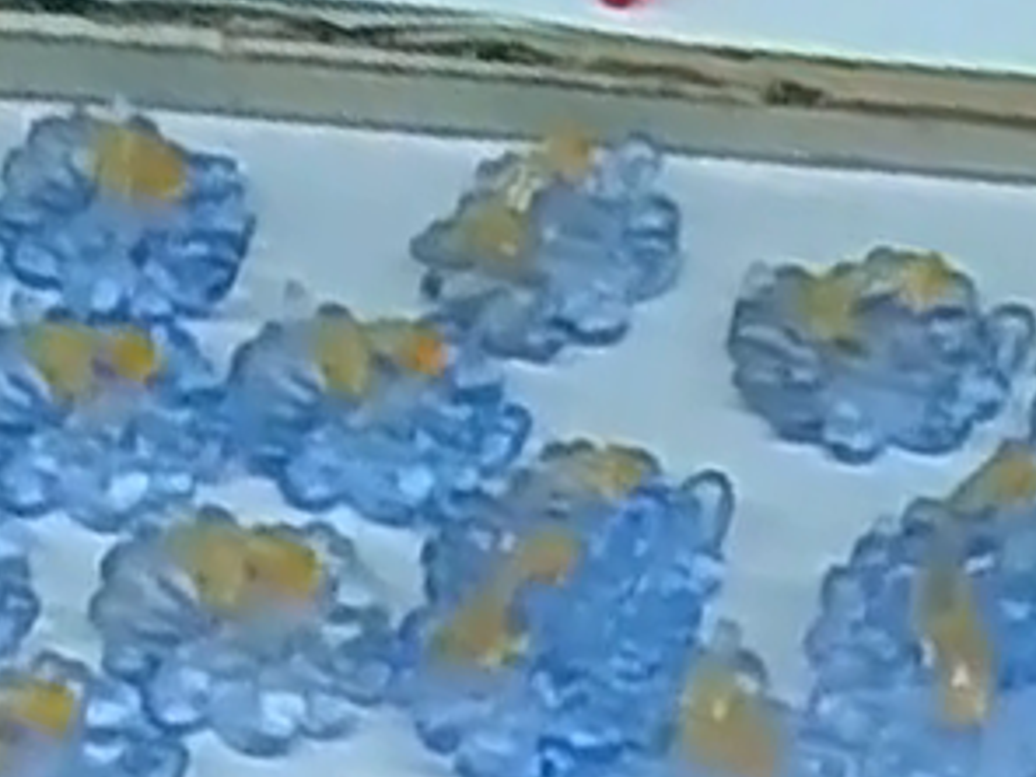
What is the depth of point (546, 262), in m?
0.327
